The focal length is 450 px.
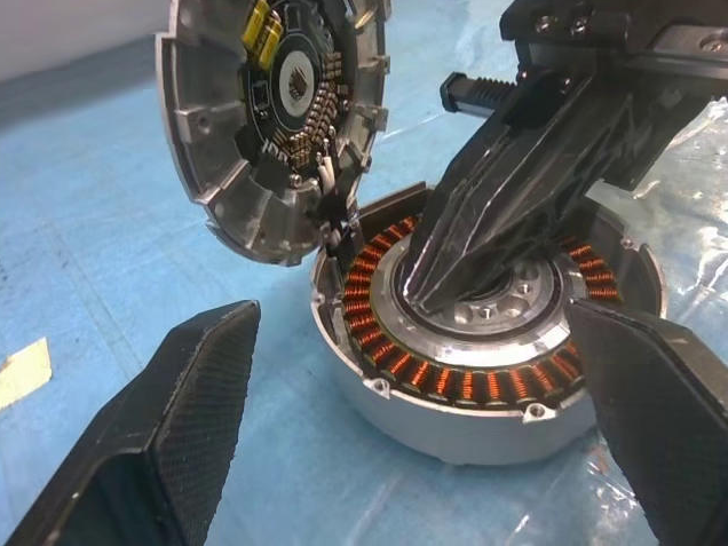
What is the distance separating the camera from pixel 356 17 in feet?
0.405

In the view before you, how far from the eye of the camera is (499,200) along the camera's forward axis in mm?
107

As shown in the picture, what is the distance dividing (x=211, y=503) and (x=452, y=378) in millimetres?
59

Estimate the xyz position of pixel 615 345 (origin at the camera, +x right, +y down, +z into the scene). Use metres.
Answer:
(0.045, 0.013, 0.079)

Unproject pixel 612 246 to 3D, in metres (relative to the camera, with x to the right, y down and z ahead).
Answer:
(0.072, -0.008, 0.129)

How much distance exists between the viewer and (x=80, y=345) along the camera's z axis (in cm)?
17.8

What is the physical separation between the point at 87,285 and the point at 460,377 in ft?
0.592

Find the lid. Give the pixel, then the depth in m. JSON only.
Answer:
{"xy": [276, 112], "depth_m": 0.108}

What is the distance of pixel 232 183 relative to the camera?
0.095 meters

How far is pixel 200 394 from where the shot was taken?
71 millimetres

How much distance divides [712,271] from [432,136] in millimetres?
156

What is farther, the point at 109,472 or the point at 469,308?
the point at 469,308

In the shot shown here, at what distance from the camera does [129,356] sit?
170mm

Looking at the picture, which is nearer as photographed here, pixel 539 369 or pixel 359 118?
pixel 539 369

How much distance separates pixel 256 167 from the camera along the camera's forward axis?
10.5cm

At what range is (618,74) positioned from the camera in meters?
0.107

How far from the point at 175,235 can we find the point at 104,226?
1.86 inches

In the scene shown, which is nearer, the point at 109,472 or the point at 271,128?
the point at 109,472
